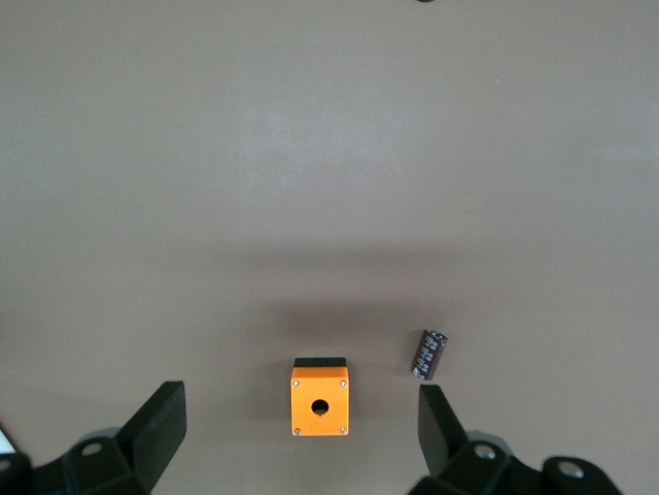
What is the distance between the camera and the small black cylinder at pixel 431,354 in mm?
Close to 531 millimeters.
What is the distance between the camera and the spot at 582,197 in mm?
Close to 525 millimeters.
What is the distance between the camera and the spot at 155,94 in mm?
Close to 496 millimeters.
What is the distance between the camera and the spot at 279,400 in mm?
Close to 564 millimeters.
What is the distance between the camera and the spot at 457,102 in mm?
Close to 504 millimeters.
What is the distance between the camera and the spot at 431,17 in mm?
Close to 487 millimeters.
